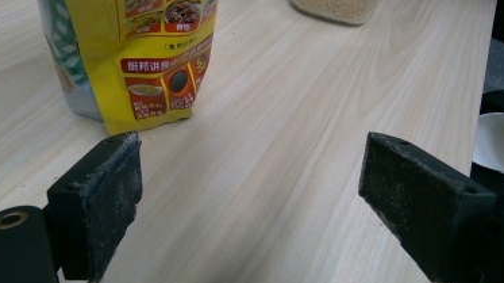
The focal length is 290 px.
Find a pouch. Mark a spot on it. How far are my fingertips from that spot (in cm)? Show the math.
Where the fingertips would meet: at (252, 147), depth ≈ 11.2 cm
Pouch: at (142, 42), depth ≈ 11.7 cm
Forward = object depth - fingertip depth = 11.7 - 11.2 = 0.5 cm
Right of the fingertips ≈ -4.3 cm
Down from the fingertips ≈ -4.1 cm
Straight-line distance = √(forward² + right² + down²) = √(0.5² + (-4.3)² + (-4.1)²) = 6.0 cm
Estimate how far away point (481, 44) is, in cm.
25.7
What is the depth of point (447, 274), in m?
0.066
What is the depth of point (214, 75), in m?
0.193
